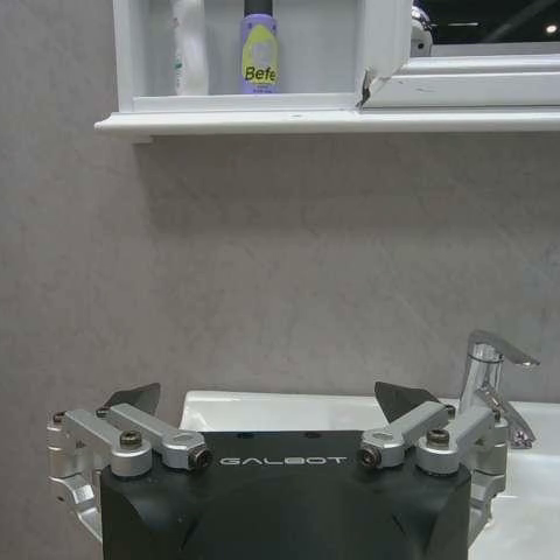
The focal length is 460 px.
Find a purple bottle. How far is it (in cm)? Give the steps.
Position in the image: (259, 58)
Opposite edges: (242, 47), (278, 47)
Span in pixels = 278 - 242 = 36 px
Real span ≈ 4.2 cm
Depth = focal length × real span / span in pixels = 460 × 4.2 / 36 = 53.7 cm
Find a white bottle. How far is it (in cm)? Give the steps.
Position in the image: (189, 18)
Opposite edges: (175, 48), (206, 46)
Span in pixels = √((206 - 175)² + (48 - 46)²) = 31 px
Real span ≈ 3.5 cm
Depth = focal length × real span / span in pixels = 460 × 3.5 / 31 = 51.9 cm
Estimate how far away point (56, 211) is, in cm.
66.7
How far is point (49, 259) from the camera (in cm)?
68.4
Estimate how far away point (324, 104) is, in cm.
50.2
